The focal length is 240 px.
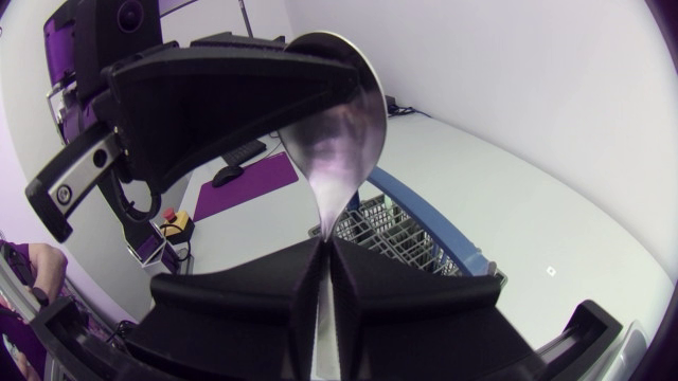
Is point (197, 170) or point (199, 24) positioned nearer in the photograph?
point (197, 170)

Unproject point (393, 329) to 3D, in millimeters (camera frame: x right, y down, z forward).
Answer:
(13, 30, 40)

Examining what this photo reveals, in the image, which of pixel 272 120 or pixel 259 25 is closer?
pixel 272 120

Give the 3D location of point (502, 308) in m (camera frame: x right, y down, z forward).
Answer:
(0.251, 0.189, 0.243)

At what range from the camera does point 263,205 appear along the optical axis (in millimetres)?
623

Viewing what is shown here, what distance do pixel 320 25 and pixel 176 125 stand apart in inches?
71.70

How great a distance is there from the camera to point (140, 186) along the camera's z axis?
1549 mm

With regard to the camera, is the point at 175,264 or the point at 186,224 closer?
the point at 175,264

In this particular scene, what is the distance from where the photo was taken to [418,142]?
2.359ft

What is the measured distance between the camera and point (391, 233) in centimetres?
28.7

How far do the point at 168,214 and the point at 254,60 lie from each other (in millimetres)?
633

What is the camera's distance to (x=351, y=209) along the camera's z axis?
1.093ft

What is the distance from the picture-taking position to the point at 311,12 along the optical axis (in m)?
1.54

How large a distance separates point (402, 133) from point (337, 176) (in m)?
0.76

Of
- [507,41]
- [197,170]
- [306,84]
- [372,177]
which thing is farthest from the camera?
[197,170]

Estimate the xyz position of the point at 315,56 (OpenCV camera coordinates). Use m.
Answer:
(-0.005, -0.043, 0.077)

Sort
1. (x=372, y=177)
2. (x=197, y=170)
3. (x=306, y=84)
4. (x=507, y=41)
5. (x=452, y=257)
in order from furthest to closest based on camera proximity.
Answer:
1. (x=197, y=170)
2. (x=507, y=41)
3. (x=372, y=177)
4. (x=452, y=257)
5. (x=306, y=84)

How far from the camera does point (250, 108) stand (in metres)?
0.08

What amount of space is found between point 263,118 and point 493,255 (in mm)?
417

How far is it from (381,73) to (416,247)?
1.03 m

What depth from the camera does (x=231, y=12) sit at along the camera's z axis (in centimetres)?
202.8

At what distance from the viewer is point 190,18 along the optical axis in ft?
6.28

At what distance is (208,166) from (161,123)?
104.1cm
